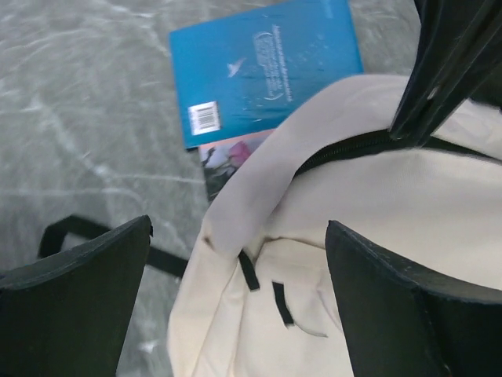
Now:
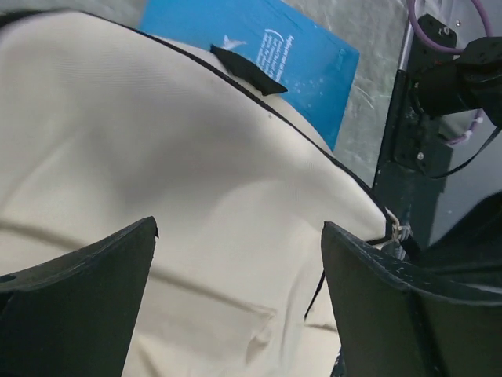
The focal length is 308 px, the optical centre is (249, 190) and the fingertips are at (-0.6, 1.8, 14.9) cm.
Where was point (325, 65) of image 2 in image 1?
[317, 22]
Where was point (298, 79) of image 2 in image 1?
[300, 51]
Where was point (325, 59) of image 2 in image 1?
[314, 18]
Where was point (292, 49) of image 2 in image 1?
[282, 34]
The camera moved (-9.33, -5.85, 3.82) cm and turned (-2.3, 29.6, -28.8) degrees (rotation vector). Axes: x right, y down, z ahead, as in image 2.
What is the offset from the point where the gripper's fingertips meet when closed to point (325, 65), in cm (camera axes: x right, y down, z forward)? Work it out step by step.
Match in image 1: (317, 22)
Lens distortion: small
Corrected for the turn = (317, 22) rotated by (2.3, -29.6, 28.8) degrees = (237, 28)
Shift in x = 237 - 325 = -88 px
Pixels from centre = 237 - 249 = -12 px
Depth = (focal length * move right - pixels from centre * move ahead) / shift = (308 * (-9.33) - (-12) * 3.82) / (-88) = (-2873.64 - (-45.84)) / (-88) = -2827.8 / (-88) = 32.1 cm
Right of the camera ~ 8.0 cm
Down from the camera ~ -13.1 cm
Offset = (right, down, depth) - fingertips = (8.0, -13.1, 32.1) - (-0.6, 1.8, 14.9) = (8.6, -14.9, 17.2) cm
Between the fingers? no
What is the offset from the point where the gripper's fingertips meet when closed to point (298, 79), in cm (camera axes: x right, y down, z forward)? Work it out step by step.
Match in image 1: (300, 51)
Lens distortion: small
Corrected for the turn = (300, 51) rotated by (2.3, -29.6, 28.8) degrees = (210, 40)
Shift in x = 210 - 298 = -88 px
Pixels from centre = 210 - 249 = -39 px
Depth = (focal length * move right - pixels from centre * move ahead) / shift = (308 * (-9.33) - (-39) * 3.82) / (-88) = (-2873.64 - (-148.98)) / (-88) = -2724.66 / (-88) = 31.0 cm
Right of the camera = (x - centre x) * depth / focal length = (298 - 249) * 31.0 / 308 = 4.9 cm
Down from the camera = (y - centre y) * depth / focal length = (79 - 190) * 31.0 / 308 = -11.2 cm
Offset = (right, down, depth) - fingertips = (4.9, -11.2, 31.0) - (-0.6, 1.8, 14.9) = (5.5, -13.0, 16.1) cm
Between the fingers? no
